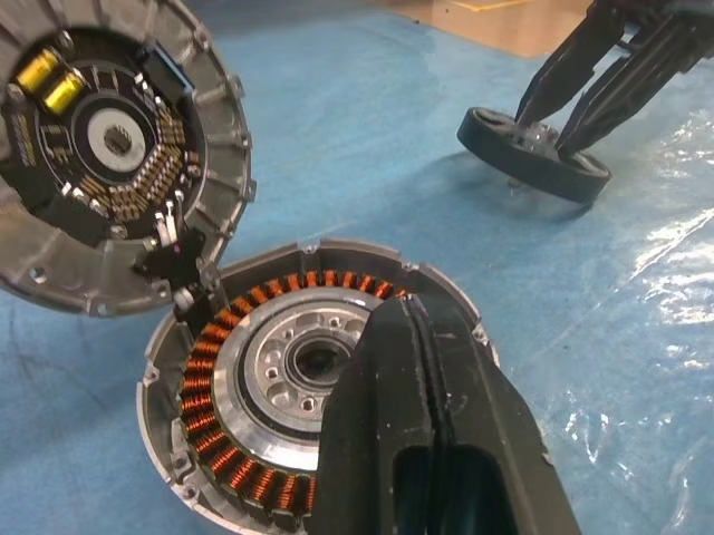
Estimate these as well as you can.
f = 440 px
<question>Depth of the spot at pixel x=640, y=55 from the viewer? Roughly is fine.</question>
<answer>20 cm</answer>
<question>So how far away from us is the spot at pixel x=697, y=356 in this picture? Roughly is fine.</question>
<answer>16 cm</answer>
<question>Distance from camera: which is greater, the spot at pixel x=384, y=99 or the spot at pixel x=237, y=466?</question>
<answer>The spot at pixel x=384, y=99</answer>
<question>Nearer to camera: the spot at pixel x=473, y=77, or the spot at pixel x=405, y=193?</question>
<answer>The spot at pixel x=405, y=193</answer>
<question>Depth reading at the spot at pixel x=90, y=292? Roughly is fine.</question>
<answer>11 cm</answer>
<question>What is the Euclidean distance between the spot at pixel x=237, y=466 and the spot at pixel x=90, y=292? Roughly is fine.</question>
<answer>6 cm</answer>
